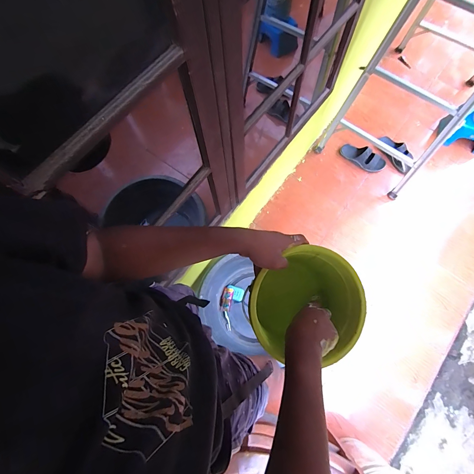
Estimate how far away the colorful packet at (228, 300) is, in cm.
140.2
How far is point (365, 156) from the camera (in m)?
1.592
